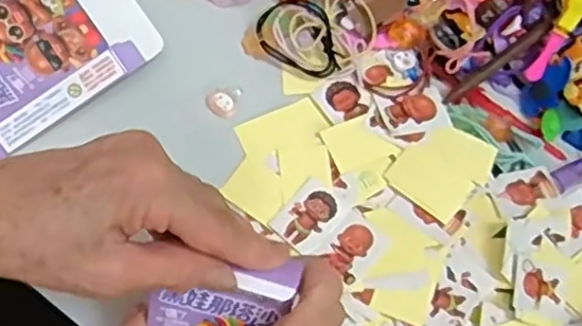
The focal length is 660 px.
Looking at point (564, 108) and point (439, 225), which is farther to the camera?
point (564, 108)

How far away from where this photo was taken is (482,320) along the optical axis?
38.2cm

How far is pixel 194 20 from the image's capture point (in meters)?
0.43

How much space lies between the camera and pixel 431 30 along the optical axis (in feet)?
1.49

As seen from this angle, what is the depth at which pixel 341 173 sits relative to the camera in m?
0.41

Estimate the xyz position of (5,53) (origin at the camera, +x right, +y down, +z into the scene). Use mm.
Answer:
(-169, -66, 380)

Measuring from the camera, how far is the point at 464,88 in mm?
436

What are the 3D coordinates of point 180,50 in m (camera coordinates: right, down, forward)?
(-0.071, -0.072, 0.424)

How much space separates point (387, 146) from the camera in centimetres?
41.7

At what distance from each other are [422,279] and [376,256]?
2.8cm

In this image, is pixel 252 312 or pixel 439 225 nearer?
pixel 252 312

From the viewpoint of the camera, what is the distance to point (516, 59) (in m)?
0.46

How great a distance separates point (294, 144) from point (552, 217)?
0.518ft

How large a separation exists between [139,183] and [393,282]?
0.621 feet

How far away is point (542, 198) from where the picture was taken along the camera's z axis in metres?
0.42

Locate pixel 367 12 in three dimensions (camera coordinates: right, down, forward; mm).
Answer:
(47, -94, 431)

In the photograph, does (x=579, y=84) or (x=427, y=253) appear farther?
(x=579, y=84)

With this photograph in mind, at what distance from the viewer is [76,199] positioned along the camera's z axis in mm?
237

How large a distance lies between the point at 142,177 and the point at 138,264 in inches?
1.45

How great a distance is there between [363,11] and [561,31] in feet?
0.40

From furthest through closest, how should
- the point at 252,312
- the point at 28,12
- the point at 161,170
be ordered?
1. the point at 28,12
2. the point at 252,312
3. the point at 161,170

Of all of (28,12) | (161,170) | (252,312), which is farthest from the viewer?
(28,12)

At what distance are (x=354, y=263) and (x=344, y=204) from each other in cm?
3.6
